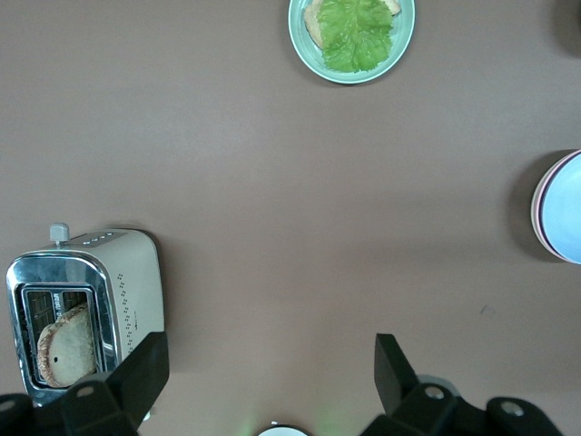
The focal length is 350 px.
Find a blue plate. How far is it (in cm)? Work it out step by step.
Location: (567, 209)
Endpoints: (560, 167), (560, 254)
Span in pixels = 254 − 167 = 87 px
Actual span ≈ 14.2 cm
Depth = focal length × actual span / span in pixels = 350 × 14.2 / 87 = 57.1 cm
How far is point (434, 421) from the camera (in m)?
0.091
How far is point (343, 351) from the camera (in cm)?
66.8
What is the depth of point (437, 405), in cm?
9.8
